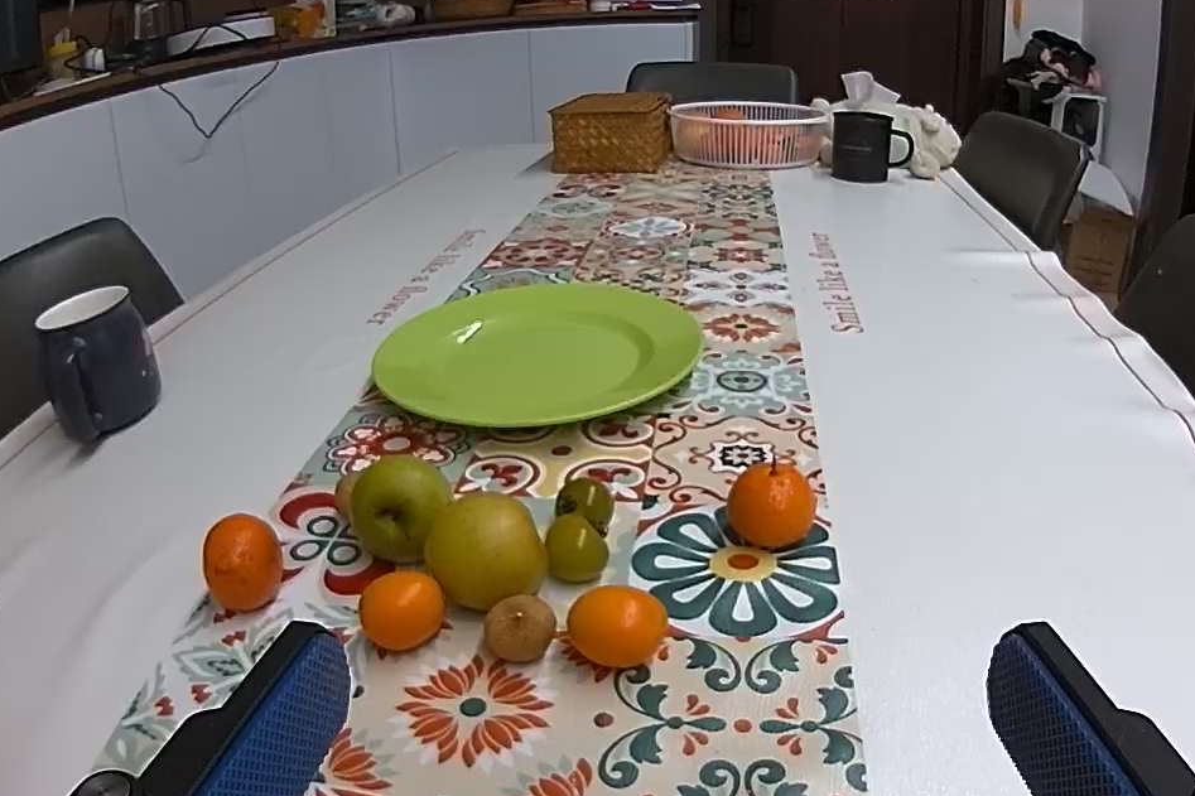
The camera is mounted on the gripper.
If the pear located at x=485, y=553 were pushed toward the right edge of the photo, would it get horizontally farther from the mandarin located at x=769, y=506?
no
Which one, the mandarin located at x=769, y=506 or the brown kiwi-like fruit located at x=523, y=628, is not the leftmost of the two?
the mandarin
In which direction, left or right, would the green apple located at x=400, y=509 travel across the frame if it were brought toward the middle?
right
